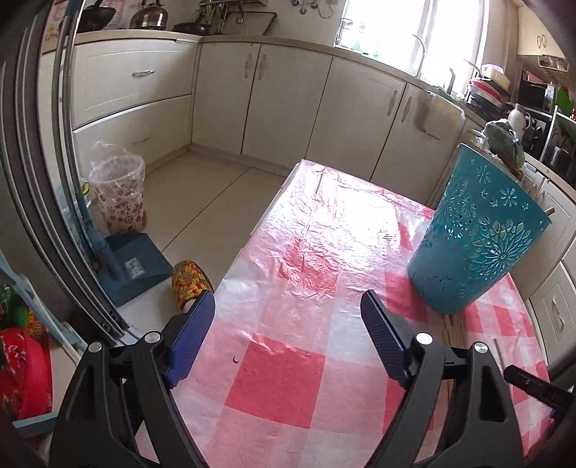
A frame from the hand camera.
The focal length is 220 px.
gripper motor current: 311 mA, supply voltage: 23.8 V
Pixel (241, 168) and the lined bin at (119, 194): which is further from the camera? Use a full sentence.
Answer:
Of the two, pixel (241, 168) and the lined bin at (119, 194), the farther is pixel (241, 168).
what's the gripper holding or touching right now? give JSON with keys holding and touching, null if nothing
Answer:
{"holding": null, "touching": null}
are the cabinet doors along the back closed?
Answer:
Yes, they look closed.
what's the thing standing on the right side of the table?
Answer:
It's a teal container with a flower pattern.
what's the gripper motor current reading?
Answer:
311 mA
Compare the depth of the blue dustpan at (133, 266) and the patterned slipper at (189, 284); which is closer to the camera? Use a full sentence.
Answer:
Of the blue dustpan at (133, 266) and the patterned slipper at (189, 284), the shallower in depth is the patterned slipper.
